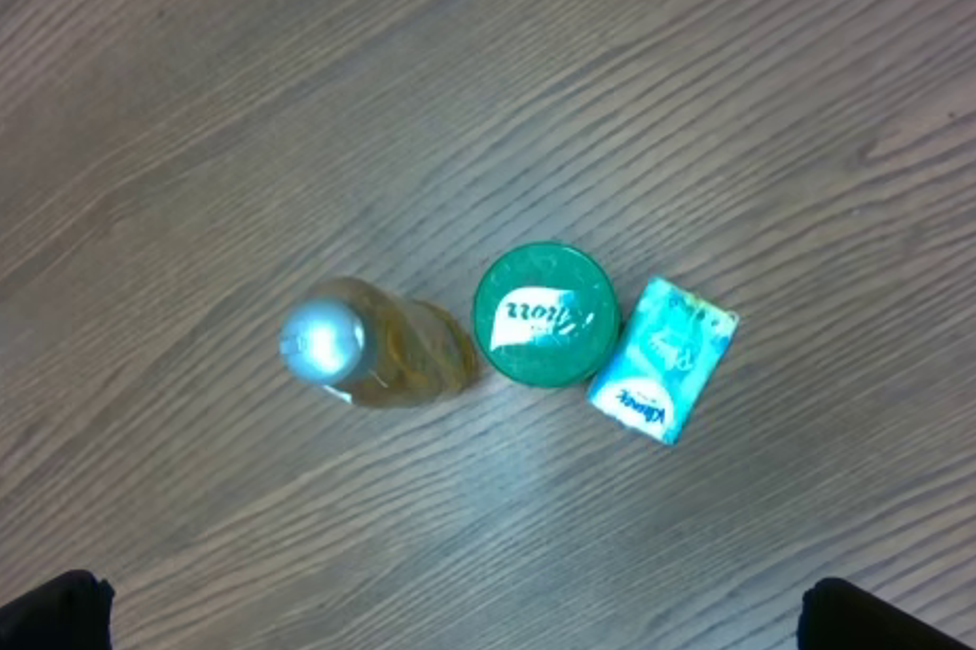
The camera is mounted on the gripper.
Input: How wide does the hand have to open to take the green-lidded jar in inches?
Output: 2.5 inches
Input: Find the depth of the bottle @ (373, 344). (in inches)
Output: 9.5 inches
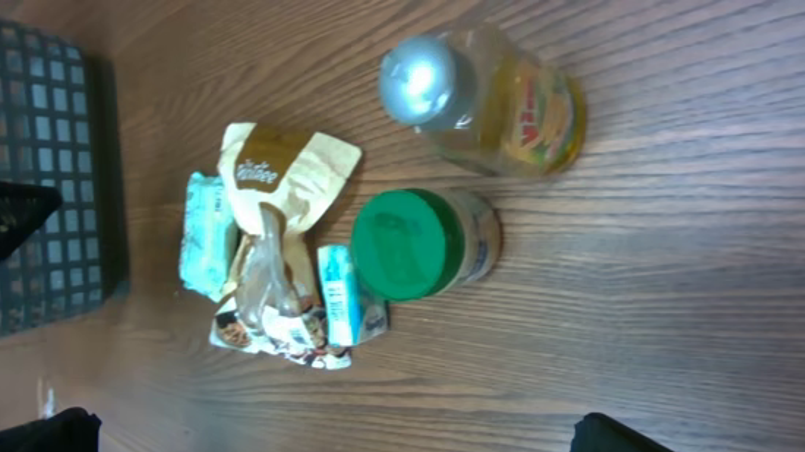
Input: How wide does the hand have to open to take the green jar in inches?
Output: 2.3 inches
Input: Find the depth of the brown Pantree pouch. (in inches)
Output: 14.8 inches
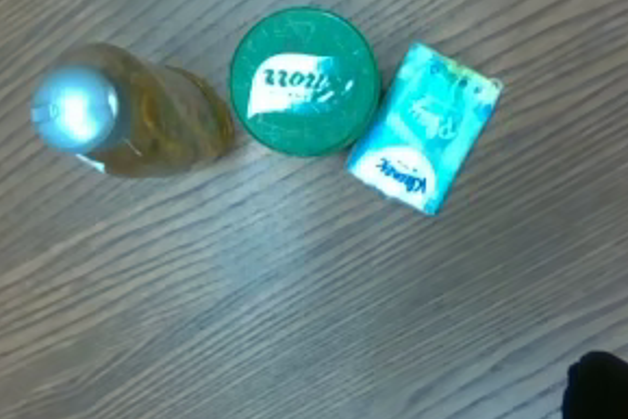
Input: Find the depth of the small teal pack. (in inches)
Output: 13.7 inches
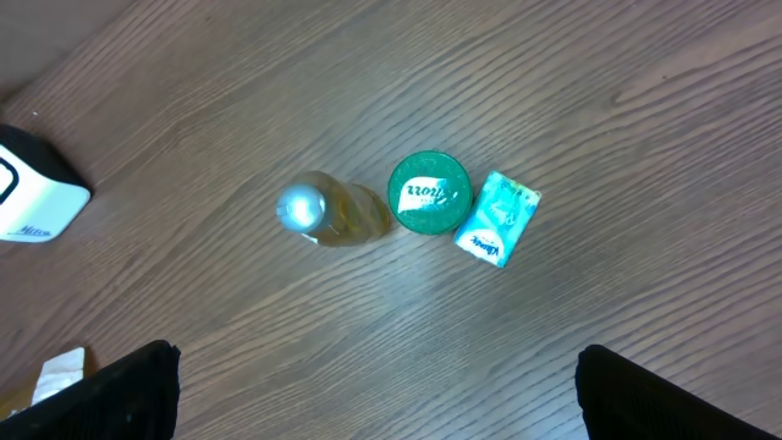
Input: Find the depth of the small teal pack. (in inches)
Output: 13.7 inches
